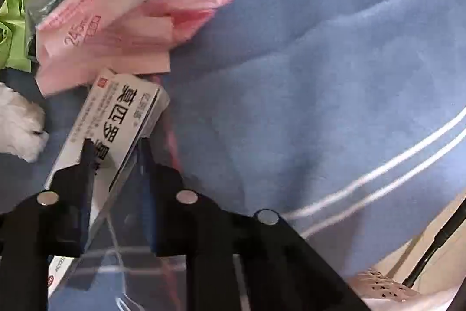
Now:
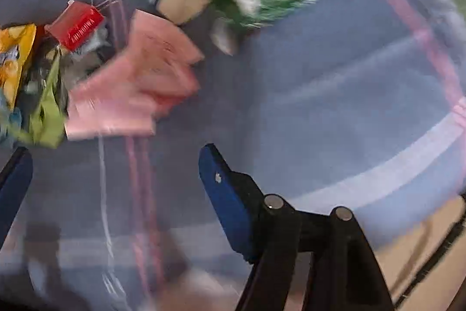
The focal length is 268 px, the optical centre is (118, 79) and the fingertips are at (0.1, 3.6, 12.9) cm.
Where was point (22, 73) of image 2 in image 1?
out of view
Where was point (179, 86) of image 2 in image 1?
out of view
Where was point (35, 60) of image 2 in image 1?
out of view
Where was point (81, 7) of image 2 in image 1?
out of view
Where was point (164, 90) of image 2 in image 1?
[182, 3]
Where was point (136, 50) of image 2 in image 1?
out of view
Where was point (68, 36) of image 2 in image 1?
out of view
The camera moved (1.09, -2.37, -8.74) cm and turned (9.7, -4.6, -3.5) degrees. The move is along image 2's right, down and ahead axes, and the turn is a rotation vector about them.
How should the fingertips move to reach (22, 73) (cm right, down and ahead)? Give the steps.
Same point in image 1: out of view, so can't triangulate
Depth ≈ 31.3 cm
Right of the camera ≈ -11.8 cm
Down from the camera ≈ -0.7 cm
From the fingertips = (right, down, depth) - fingertips = (-11.8, -0.7, 31.3) - (0.1, 3.6, 12.9) = (-11.9, -4.3, 18.4) cm
Would the fingertips close on that exact spot? no
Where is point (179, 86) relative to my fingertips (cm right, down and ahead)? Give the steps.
Same point in image 1: out of view, so can't triangulate
Depth ≈ 22.2 cm
Right of the camera = (x - centre x) × depth / focal length = (179 - 118) × 22.2 / 268 = 5.1 cm
Down from the camera = (y - centre y) × depth / focal length = (86 - 79) × 22.2 / 268 = 0.6 cm
From the fingertips = (right, down, depth) - fingertips = (5.1, 0.6, 22.2) - (0.1, 3.6, 12.9) = (5.0, -3.0, 9.3) cm
Would the fingertips close on that exact spot? no
